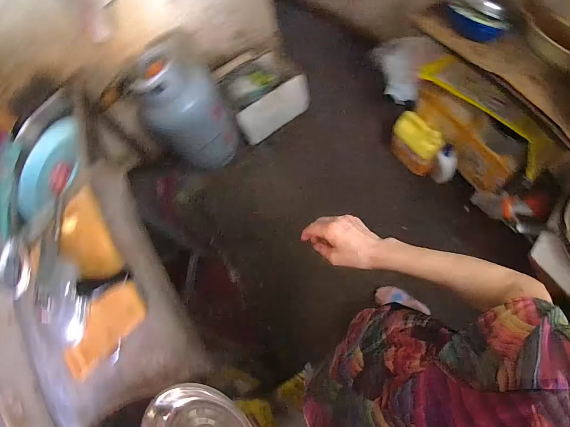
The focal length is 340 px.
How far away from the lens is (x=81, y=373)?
0.595 metres

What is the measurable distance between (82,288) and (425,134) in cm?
123.5

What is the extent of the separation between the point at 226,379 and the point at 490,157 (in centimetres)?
128.4

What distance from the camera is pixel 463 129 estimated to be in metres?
1.142

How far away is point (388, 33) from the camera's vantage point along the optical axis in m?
1.573

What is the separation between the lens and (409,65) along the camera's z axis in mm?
1206

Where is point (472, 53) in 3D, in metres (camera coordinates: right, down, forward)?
(0.499, -0.457, 0.749)

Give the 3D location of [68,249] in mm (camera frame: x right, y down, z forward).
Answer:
(-511, 71, 668)

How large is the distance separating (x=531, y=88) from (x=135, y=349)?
1108 millimetres

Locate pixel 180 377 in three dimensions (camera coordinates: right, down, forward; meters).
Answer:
(-0.217, 0.318, 0.591)

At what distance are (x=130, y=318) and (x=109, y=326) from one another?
0.059 m

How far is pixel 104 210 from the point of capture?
2.358ft

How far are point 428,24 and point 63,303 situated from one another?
1.223m

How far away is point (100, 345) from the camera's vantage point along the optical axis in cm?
60.7

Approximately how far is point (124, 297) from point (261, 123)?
1.062m

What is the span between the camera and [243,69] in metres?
1.465

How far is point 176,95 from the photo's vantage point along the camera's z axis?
1146 mm

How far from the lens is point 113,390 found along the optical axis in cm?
58.0
